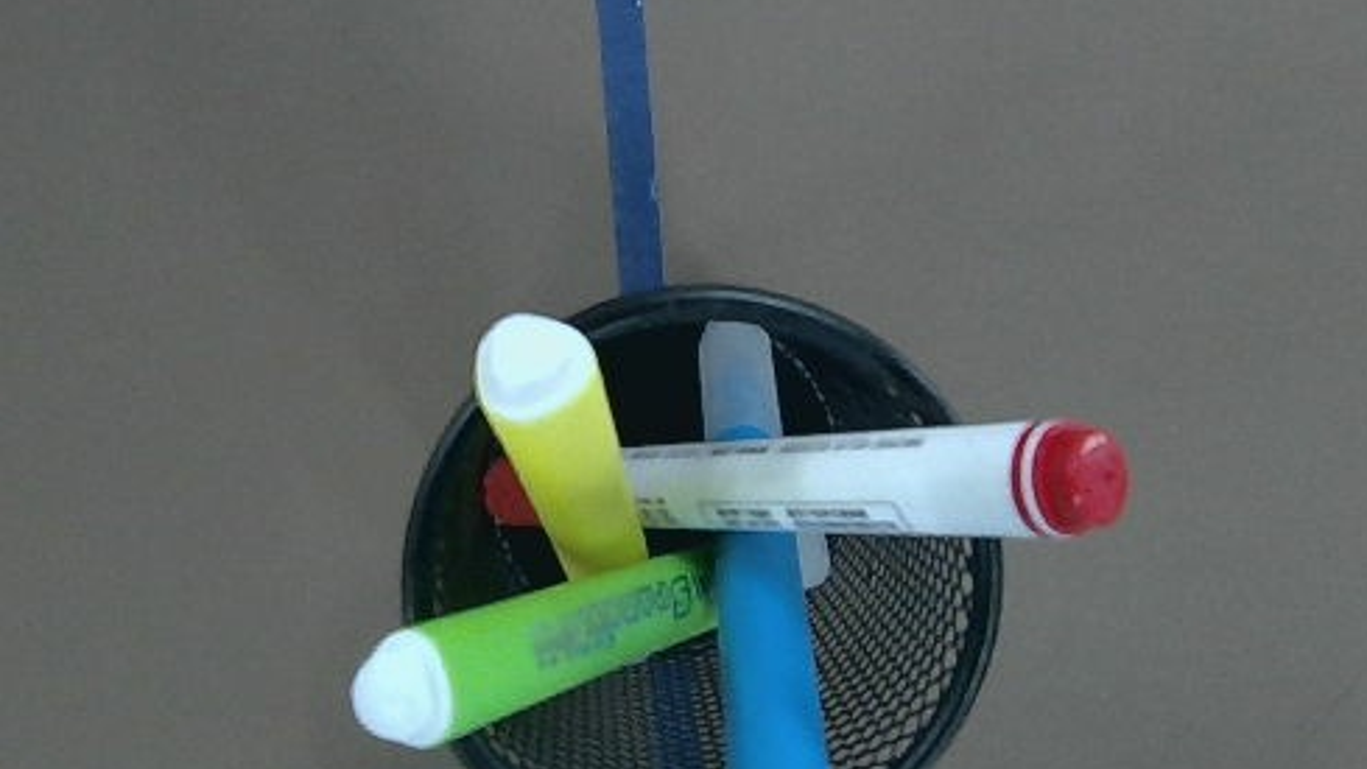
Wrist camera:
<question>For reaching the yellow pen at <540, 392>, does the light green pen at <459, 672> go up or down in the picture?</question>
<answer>Up</answer>
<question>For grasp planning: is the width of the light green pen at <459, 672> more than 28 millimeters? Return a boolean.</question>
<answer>False</answer>
